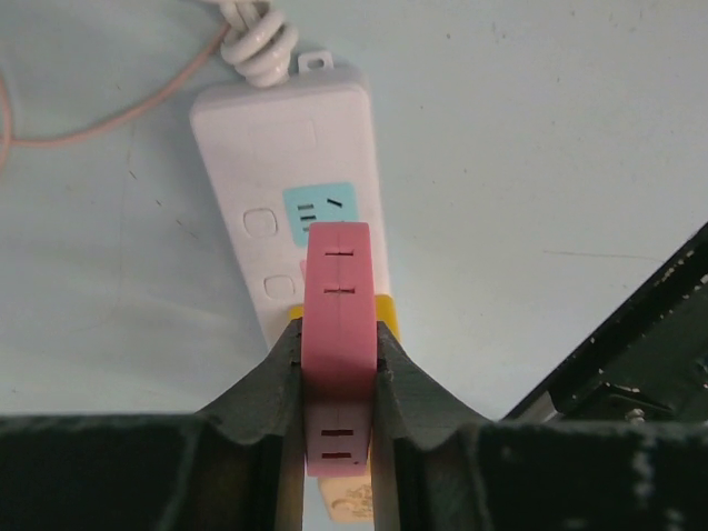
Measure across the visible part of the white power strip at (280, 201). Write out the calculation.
Real span ≈ 7.9 cm
Edge pixels: (224, 221), (376, 169)
Span in pixels = sqrt((376 - 224)^2 + (221 - 169)^2) = 161 px
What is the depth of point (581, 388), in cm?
36.0
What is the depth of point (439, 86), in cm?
22.5
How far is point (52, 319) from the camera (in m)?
0.315
